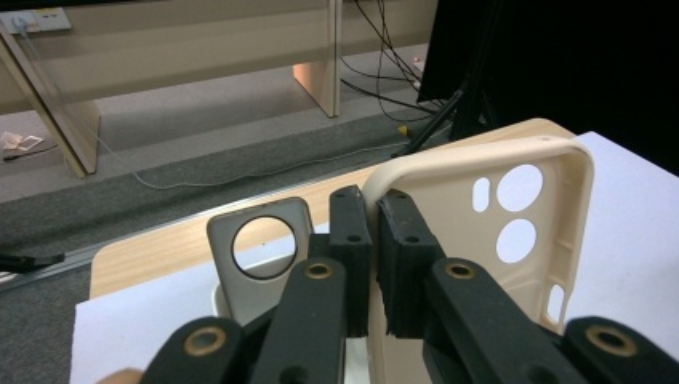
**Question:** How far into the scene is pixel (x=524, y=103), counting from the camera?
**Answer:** 1.34m

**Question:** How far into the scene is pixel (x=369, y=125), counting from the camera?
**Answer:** 1.83m

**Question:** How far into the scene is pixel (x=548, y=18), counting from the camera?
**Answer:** 1.15m

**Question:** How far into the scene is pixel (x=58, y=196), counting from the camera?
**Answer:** 1.43m

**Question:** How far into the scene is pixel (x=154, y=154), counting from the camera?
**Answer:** 1.64m

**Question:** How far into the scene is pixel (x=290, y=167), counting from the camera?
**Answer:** 1.58m

